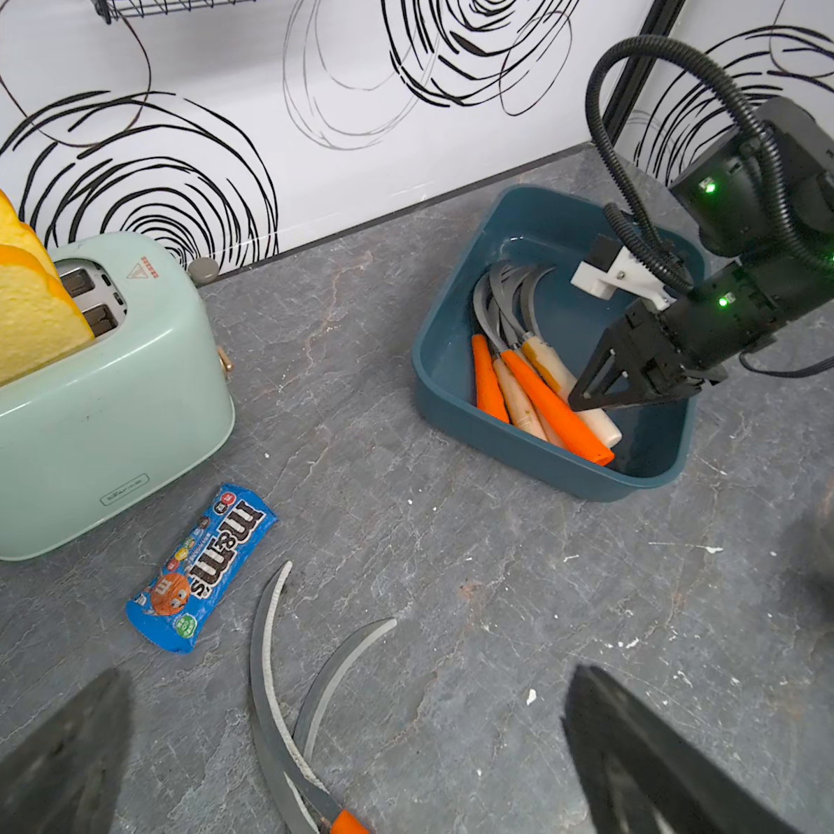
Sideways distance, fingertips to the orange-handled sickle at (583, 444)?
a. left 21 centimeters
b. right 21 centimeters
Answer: b
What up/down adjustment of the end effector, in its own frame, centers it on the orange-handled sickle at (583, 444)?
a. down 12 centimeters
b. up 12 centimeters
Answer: a
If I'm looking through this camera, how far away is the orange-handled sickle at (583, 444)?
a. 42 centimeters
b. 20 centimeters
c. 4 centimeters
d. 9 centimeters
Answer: a
